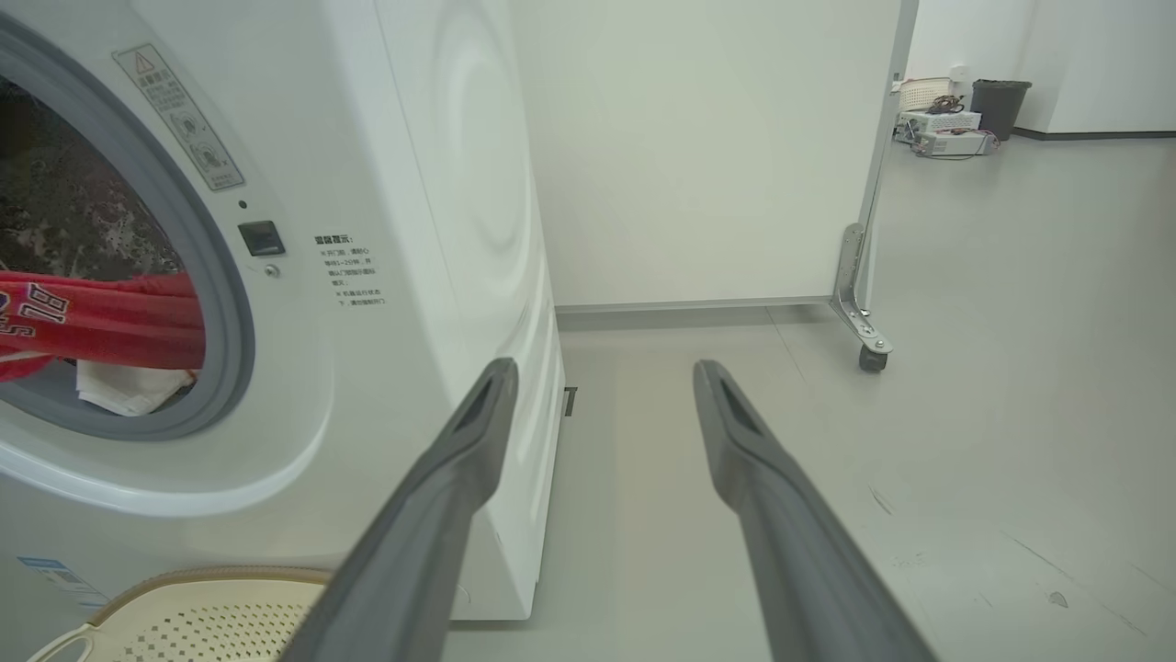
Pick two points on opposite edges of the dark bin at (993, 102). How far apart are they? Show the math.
Real size ≈ 22.8 cm
Opposite edges: (973, 94), (1018, 112)
Size in pixels = √((1018 - 973)² + (112 - 94)²) = 48 px
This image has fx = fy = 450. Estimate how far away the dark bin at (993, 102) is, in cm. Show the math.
Depth = focal length · real size / size in pixels = 450 · 22.8 / 48 = 213.8 cm
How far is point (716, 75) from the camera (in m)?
0.717
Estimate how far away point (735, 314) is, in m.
1.044
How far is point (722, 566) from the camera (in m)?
0.545
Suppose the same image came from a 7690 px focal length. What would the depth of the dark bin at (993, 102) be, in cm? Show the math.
Depth = focal length · real size / size in pixels = 7690 · 22.8 / 48 = 3652.8 cm
